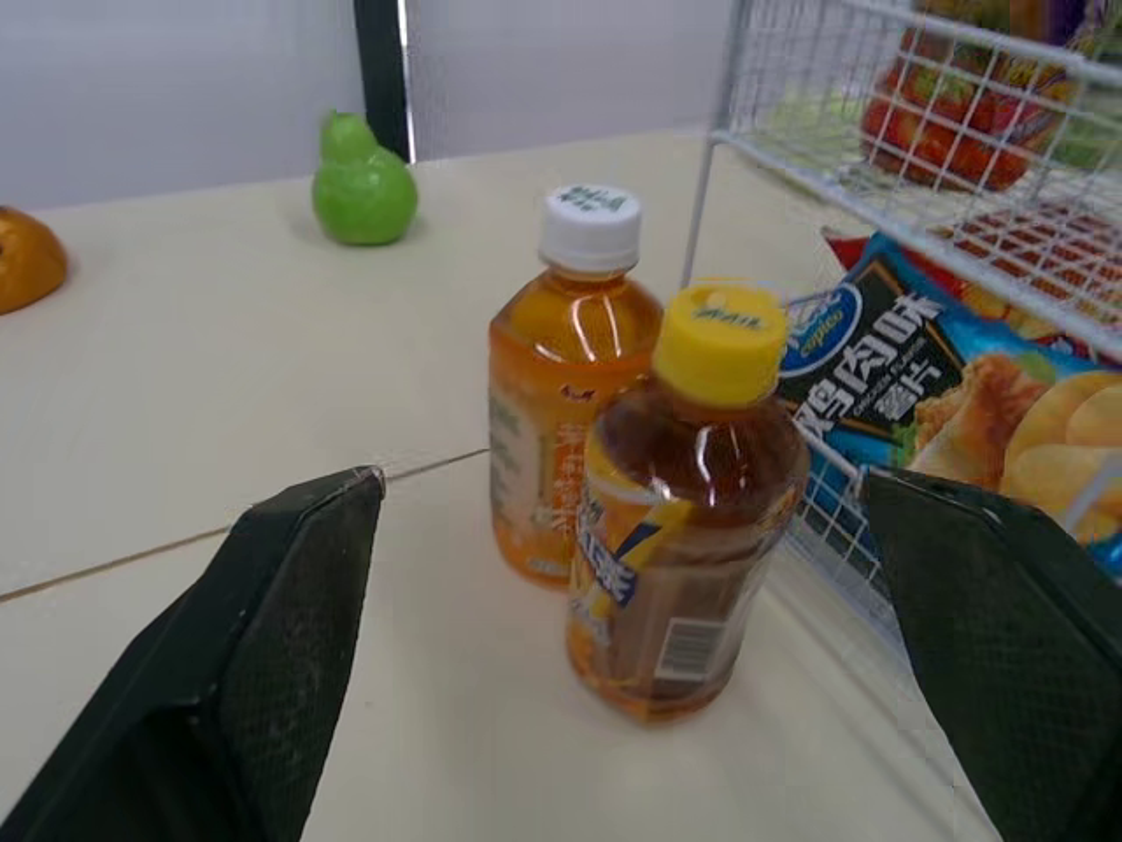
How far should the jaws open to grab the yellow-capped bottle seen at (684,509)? 0.057 m
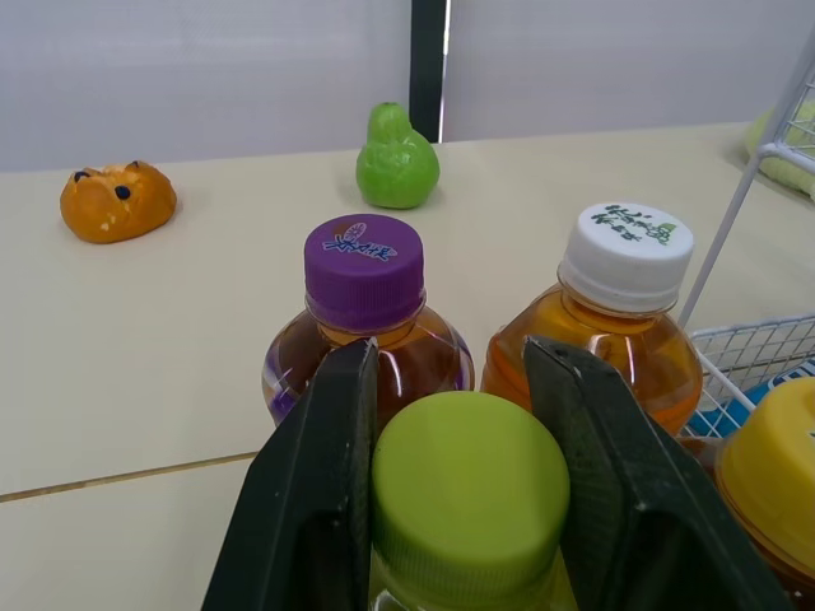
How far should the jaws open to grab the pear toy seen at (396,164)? 0.070 m
